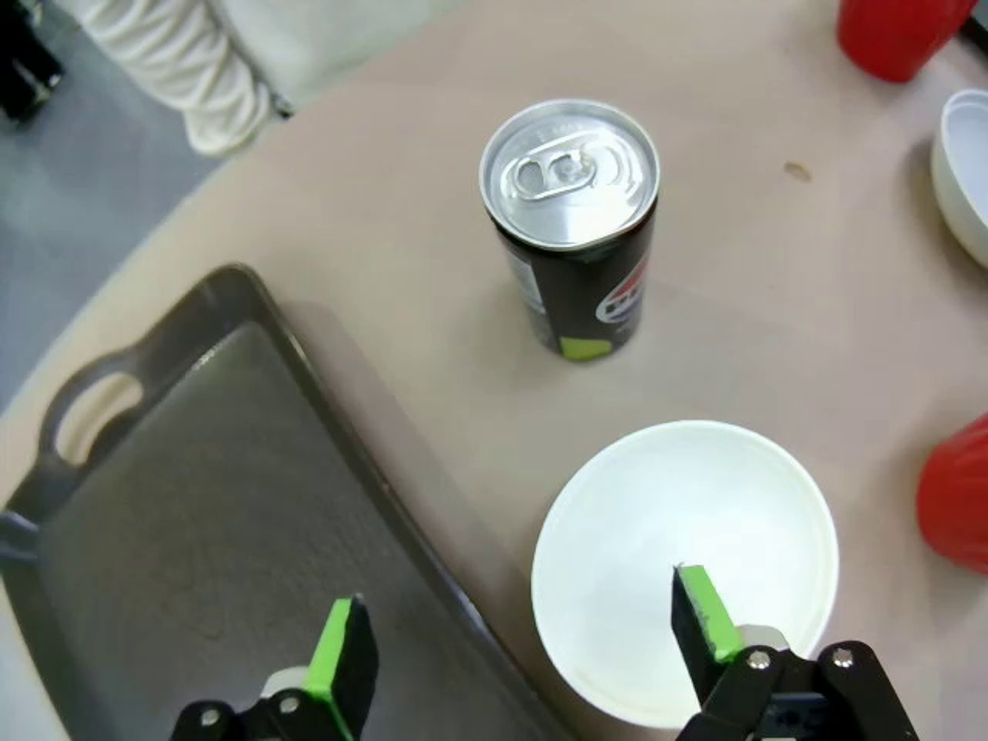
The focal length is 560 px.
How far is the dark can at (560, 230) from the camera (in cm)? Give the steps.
True size ≈ 4.4 cm
Opposite edges: (497, 230), (650, 230)
Size in pixels = 650 − 497 = 153 px
Distance = focal length × true size / size in pixels = 560 × 4.4 / 153 = 16.1 cm
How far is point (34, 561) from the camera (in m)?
0.280
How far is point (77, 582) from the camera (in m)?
0.271
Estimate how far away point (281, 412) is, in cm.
26.7
